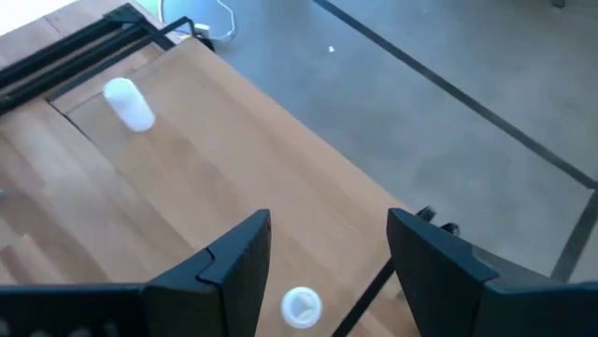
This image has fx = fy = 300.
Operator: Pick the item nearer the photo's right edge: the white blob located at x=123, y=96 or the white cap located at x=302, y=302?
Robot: the white cap
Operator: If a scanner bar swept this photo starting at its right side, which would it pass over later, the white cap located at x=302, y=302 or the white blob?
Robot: the white blob
